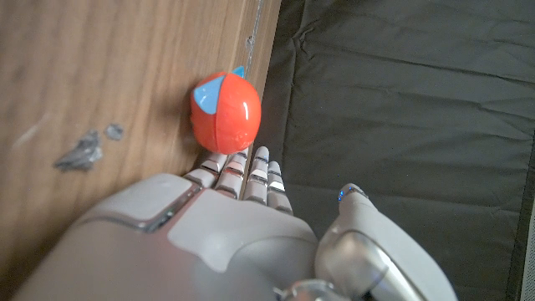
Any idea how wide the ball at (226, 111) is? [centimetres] 4.7 centimetres
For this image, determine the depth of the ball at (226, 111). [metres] 0.114 metres
